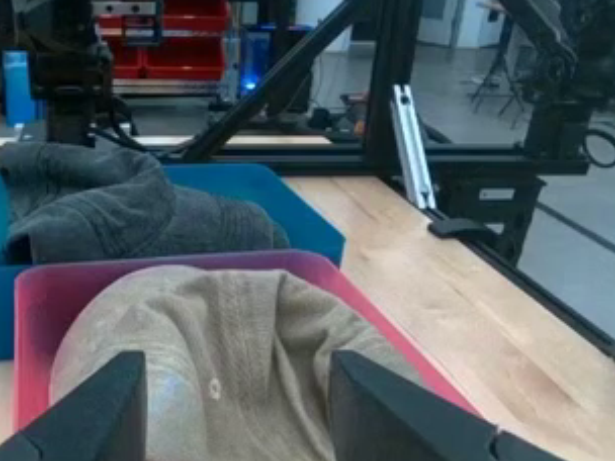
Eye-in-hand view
Prompt: Give the depth of the tan hat @ column 227, row 377 relative to the camera. [cm]
Response: about 27 cm

Prompt: What's the z-distance of the spot at column 181, row 156 from the camera (cm)?
Response: about 75 cm

Prompt: dist the tan hat @ column 227, row 377 to the spot at column 381, row 73 (cm)?
Response: about 59 cm

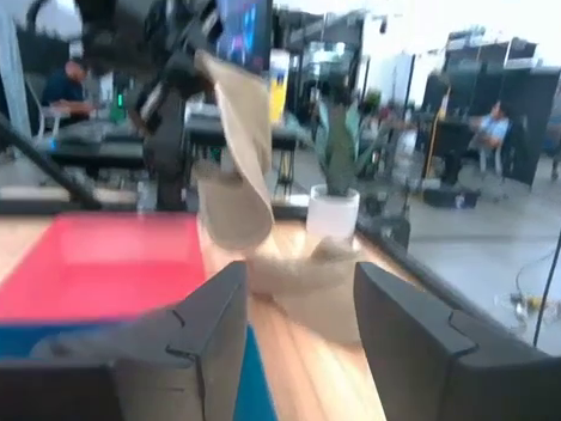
Prompt: Give the depth of the spot at column 474, row 291 relative to the camera. [cm]
Response: about 261 cm

Prompt: What's the z-distance of the potted plant @ column 337, row 184 from the camera (cm)?
Response: about 73 cm

Prompt: dist the spot at column 438, row 11 to the potted plant @ column 337, row 184 (cm)?
Response: about 494 cm

